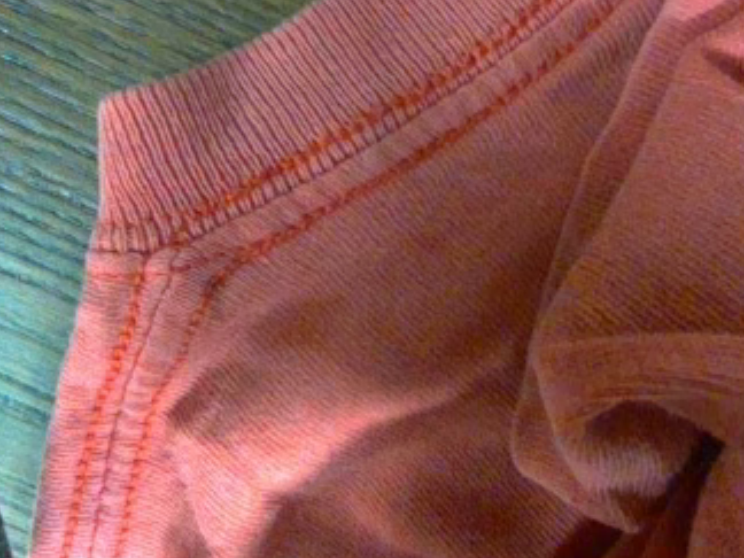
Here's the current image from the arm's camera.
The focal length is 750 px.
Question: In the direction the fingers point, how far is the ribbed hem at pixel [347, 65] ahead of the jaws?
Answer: 3.1 cm.

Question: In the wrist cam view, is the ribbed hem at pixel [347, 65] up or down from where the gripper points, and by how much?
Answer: 5.2 cm up.

